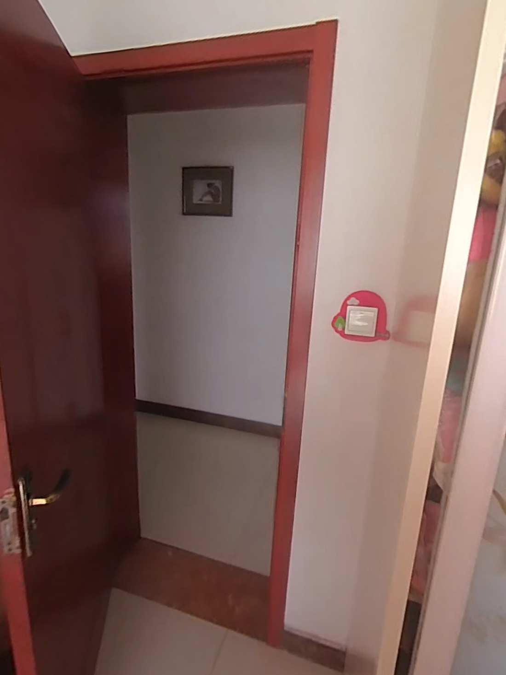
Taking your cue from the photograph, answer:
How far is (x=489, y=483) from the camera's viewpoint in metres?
0.511

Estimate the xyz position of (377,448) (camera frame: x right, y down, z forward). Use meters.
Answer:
(0.424, 0.378, 1.216)

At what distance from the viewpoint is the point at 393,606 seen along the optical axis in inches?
22.11

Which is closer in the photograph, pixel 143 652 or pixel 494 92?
pixel 494 92

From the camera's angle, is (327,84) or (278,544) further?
(278,544)

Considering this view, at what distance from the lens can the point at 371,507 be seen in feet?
4.178

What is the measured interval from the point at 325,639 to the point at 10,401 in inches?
57.76

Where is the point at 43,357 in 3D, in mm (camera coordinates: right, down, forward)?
(-504, 47, 861)

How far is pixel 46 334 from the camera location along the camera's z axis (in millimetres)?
888

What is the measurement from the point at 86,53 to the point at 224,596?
2.202 metres

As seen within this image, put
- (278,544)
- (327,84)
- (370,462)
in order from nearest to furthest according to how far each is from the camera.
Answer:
1. (327,84)
2. (370,462)
3. (278,544)

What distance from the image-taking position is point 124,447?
1.644 m

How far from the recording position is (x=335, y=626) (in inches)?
54.21

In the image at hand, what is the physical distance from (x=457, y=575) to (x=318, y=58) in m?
1.225

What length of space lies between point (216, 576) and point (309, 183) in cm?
181.2

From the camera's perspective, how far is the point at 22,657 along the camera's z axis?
0.805 metres

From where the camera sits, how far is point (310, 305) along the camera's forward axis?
1.131 metres

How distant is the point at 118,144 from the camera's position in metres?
1.565

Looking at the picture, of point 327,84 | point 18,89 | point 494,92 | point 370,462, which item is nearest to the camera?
point 494,92

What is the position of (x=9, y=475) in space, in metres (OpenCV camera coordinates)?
(-0.489, 0.277, 0.717)

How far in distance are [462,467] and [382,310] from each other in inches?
24.01

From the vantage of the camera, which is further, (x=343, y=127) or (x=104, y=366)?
(x=104, y=366)

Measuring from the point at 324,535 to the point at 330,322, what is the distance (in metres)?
0.815
